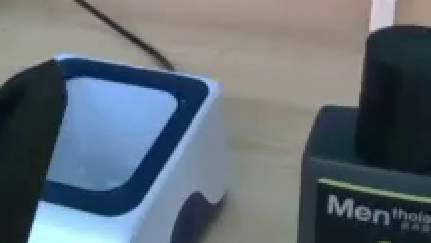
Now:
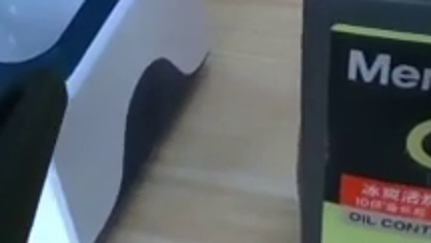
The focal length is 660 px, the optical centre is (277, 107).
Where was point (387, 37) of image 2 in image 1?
[352, 188]
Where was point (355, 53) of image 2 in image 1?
[332, 196]
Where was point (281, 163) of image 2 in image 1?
out of view
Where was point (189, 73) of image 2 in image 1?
[214, 202]
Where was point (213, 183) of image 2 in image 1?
out of view
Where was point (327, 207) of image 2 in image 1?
out of view
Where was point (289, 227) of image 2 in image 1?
out of view
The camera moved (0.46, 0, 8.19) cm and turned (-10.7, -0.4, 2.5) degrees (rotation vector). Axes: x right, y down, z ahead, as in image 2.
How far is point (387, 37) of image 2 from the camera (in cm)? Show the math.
Match in image 1: (352, 188)
Lens distortion: small
Corrected for the turn = (352, 188) rotated by (10.7, 0.4, -2.5) degrees = (357, 61)
Parallax in x = 357 - 387 = -30 px
Pixels from centre = 357 - 277 = 80 px
Depth = (focal length · move right - pixels from centre · move ahead) / parallax = (660 · 0.46 - 80 · 8.19) / (-30) = (303.6 - 655.2) / (-30) = -351.6 / (-30) = 11.7 cm
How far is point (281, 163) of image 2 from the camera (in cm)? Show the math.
Match in image 1: out of view, so can't triangulate
Depth ≈ 22.4 cm
